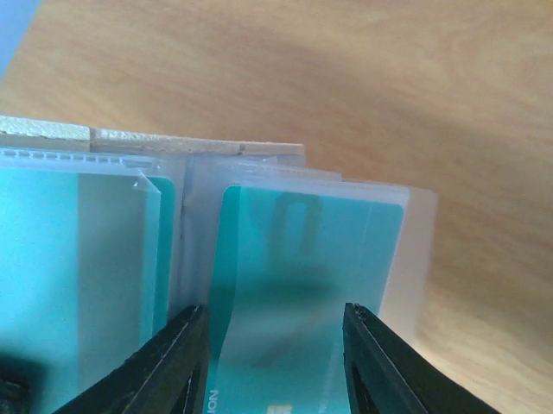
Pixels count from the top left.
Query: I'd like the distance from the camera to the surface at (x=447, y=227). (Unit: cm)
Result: 18.1
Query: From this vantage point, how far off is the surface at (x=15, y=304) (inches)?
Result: 2.7
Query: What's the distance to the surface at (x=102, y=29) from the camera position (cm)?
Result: 32.7
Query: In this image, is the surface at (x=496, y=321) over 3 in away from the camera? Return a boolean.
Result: true
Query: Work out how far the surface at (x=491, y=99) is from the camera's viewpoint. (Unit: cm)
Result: 18.5
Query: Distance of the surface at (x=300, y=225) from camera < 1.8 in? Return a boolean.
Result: false
